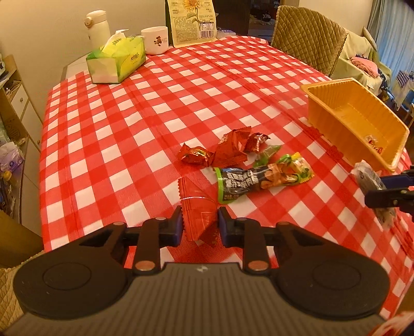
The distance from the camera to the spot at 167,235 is 9 cm.
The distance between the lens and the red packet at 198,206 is 13 cm.
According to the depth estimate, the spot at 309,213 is 21 cm from the camera.
